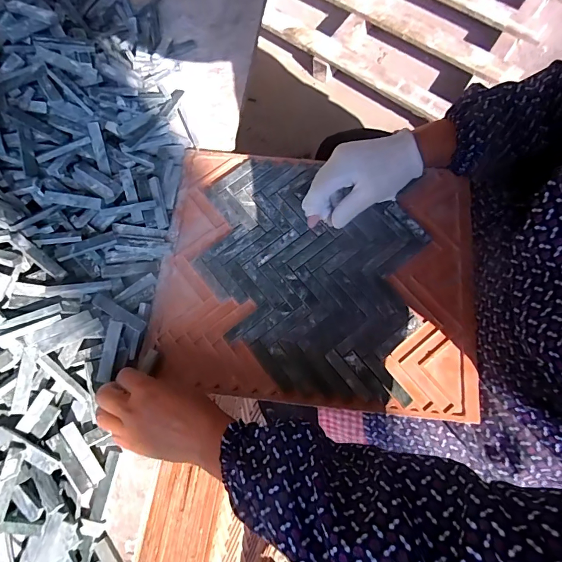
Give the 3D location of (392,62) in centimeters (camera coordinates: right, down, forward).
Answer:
(31.2, -60.9, 106.6)

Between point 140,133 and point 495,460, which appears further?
point 140,133

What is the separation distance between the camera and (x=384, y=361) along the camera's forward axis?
1.347ft

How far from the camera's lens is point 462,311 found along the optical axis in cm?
42.1

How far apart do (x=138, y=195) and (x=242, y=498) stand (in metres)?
0.342

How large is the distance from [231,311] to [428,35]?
96.2cm

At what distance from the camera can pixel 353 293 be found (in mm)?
429

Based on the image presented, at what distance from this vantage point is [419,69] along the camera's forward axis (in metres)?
1.049

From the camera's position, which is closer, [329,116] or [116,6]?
[116,6]

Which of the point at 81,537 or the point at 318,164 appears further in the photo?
the point at 318,164

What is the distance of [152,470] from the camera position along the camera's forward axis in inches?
15.25

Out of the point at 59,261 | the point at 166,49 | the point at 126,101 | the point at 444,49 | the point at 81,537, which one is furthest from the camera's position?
the point at 444,49

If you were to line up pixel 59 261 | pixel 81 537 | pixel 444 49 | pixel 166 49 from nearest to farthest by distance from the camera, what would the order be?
pixel 81 537
pixel 59 261
pixel 166 49
pixel 444 49

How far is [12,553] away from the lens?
34.9cm

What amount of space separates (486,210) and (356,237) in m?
0.150

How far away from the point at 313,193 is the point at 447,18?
965mm

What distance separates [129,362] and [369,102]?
3.058 feet

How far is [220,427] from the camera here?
332mm

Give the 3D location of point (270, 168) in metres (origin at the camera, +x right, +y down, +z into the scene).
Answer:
(-0.013, -0.140, 0.474)

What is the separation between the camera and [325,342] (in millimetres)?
415

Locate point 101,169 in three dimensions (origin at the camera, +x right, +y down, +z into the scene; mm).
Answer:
(-212, -133, 451)

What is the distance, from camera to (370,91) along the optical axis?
0.994m

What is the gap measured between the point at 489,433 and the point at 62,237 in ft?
1.604
